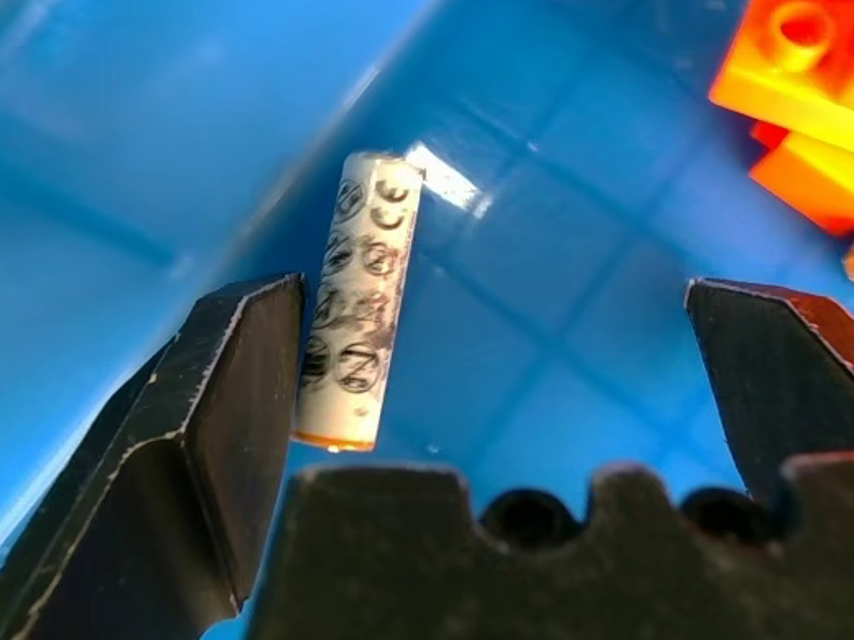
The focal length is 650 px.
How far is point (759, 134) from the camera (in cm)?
11.9
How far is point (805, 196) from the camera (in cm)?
11.4
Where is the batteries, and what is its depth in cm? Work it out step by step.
Position in the image: (356, 300)
Edge pixels: (331, 450), (385, 154)
Size in the image = sqrt((385 - 331)^2 + (450 - 154)^2) = 301 px
Actual size: about 4.9 cm
Distance from the camera = focal length * actual size / size in the image = 650 * 4.9 / 301 = 10.6 cm
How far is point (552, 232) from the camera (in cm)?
11.8
